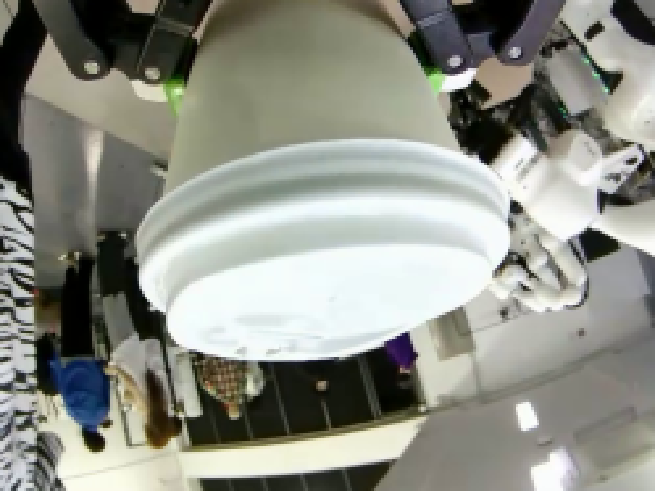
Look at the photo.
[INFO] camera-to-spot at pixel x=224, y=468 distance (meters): 6.14
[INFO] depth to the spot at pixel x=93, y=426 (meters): 2.51
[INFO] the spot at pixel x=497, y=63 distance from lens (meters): 0.76
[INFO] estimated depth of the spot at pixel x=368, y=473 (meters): 5.50
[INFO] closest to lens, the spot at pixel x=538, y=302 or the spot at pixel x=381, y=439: spot at pixel x=538, y=302
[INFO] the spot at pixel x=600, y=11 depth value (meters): 0.62
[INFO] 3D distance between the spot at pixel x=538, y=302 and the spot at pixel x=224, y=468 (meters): 6.13
